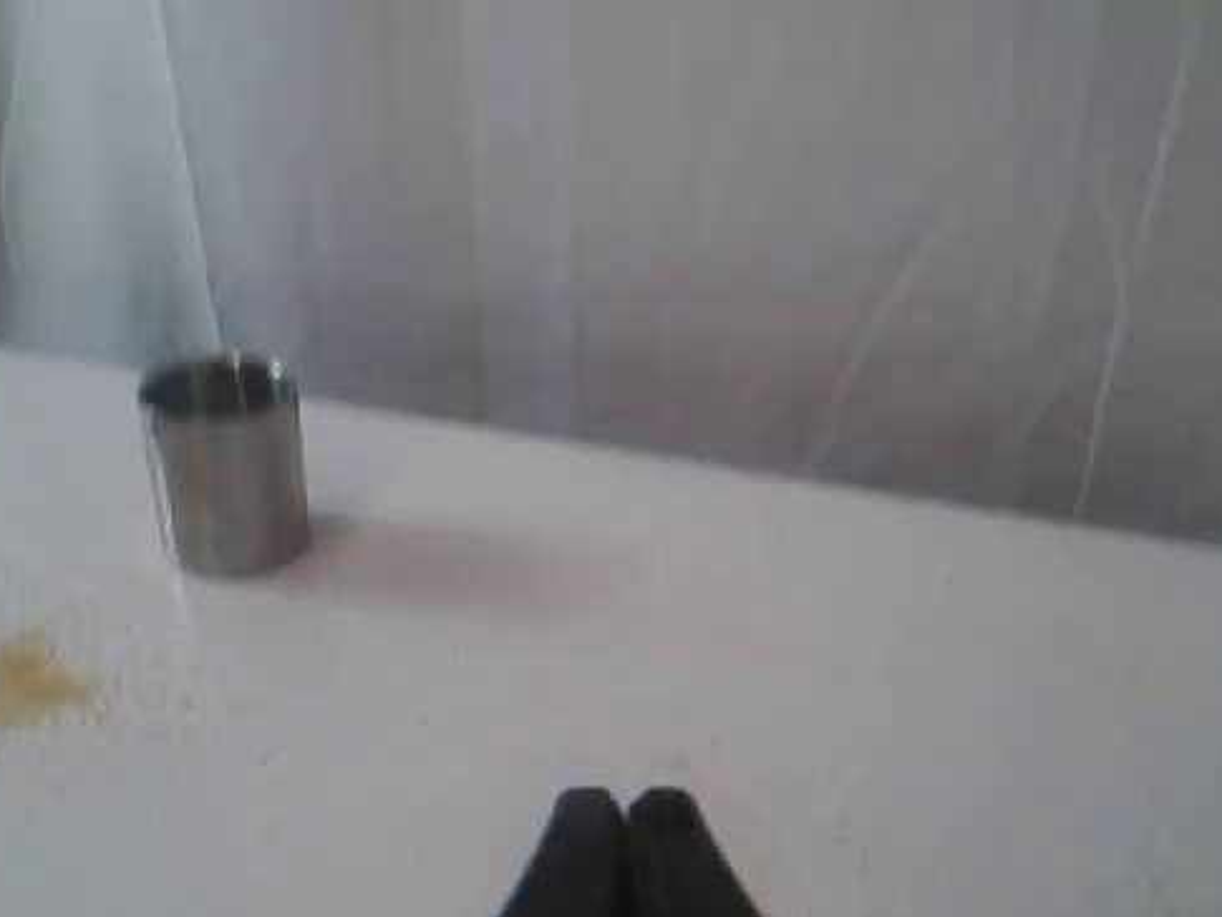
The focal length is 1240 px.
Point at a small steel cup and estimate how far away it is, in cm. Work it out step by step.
Position in the image: (197, 434)
Edges: (152, 475), (300, 455)
Size in the image = √((300 − 152)² + (475 − 455)²) = 149 px
True size ≈ 6.7 cm
Distance from the camera = focal length × true size ÷ size in the image = 1240 × 6.7 ÷ 149 = 55.8 cm
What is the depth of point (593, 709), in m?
0.539
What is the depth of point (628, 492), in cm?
73.1
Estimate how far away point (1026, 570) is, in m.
0.678
